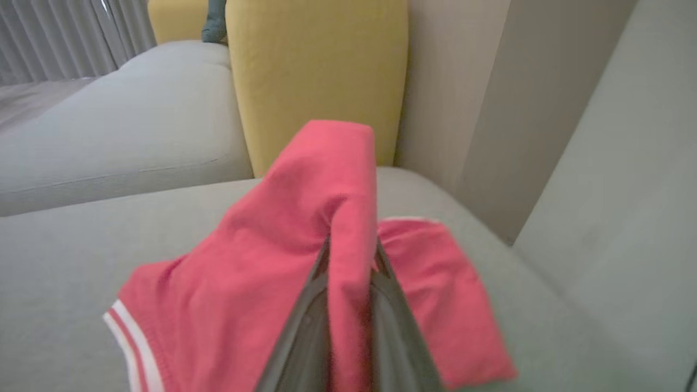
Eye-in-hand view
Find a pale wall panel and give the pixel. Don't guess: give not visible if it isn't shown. (518, 108)
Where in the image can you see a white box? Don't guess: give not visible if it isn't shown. not visible
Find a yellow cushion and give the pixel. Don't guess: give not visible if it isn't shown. (321, 77)
